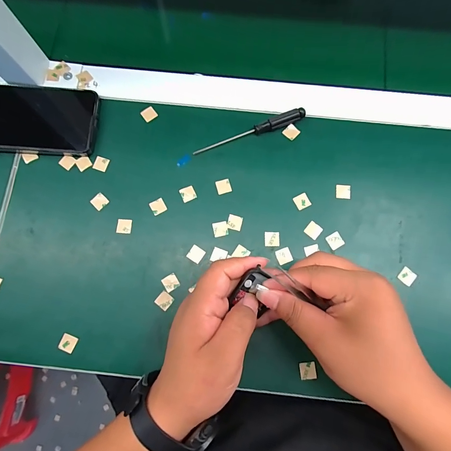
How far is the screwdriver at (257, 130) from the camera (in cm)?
32.6
